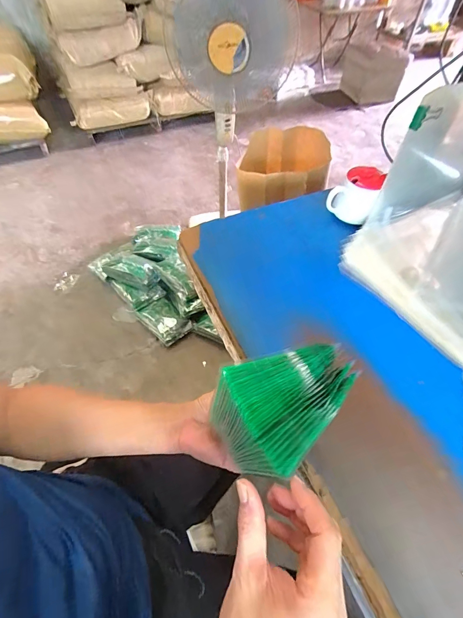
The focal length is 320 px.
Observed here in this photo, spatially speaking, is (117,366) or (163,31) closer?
(117,366)

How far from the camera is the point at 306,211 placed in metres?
0.681

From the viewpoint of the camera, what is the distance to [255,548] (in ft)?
0.757

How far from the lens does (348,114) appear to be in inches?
87.51

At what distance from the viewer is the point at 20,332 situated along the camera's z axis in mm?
1422

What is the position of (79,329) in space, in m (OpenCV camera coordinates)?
(-0.665, 0.088, 1.387)

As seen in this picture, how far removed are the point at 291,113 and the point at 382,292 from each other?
2.226 m

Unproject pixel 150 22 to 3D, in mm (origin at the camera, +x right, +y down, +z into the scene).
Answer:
(-391, -1371, 1516)

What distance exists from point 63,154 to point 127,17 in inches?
35.74

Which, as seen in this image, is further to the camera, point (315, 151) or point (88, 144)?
point (88, 144)

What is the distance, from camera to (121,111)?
2.159m

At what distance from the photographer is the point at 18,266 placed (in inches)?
65.27

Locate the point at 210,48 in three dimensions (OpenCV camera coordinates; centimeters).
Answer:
(-6.0, -73.8, 89.7)

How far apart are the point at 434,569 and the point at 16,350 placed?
1.646 m

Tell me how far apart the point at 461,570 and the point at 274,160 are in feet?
3.683

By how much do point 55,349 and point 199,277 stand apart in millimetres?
1113

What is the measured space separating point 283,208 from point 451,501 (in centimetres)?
56.9

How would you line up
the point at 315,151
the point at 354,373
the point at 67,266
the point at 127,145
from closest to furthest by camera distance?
1. the point at 354,373
2. the point at 315,151
3. the point at 67,266
4. the point at 127,145

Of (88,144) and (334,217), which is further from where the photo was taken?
(88,144)

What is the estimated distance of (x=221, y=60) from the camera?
36.75 inches

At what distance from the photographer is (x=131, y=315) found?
1.427 metres

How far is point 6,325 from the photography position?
4.629 feet

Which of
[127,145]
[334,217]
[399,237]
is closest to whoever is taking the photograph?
[399,237]
